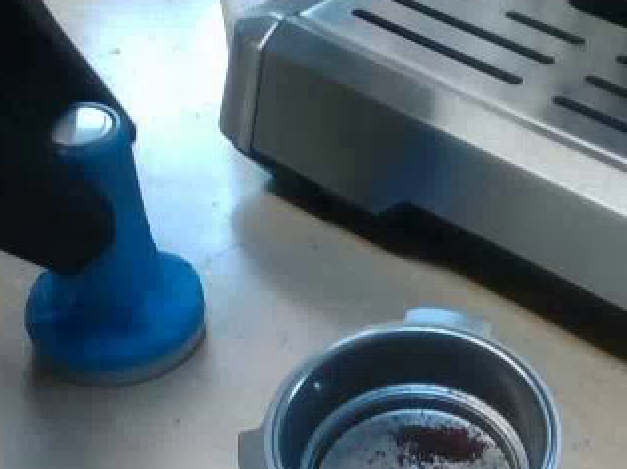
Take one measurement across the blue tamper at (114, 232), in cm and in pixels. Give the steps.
True span ~ 7.5 cm
Endpoints: (114, 112), (114, 384)
Span in the image = 384 - 112 = 272 px
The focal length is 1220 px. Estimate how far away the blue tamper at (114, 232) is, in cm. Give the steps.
Distance = focal length * true span / span in the image = 1220 * 7.5 / 272 = 33.6 cm
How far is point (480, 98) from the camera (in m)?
0.35
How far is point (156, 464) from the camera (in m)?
0.33
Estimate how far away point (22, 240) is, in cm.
30.0
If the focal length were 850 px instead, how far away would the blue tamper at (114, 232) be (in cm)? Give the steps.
Distance = focal length * true span / span in the image = 850 * 7.5 / 272 = 23.4 cm
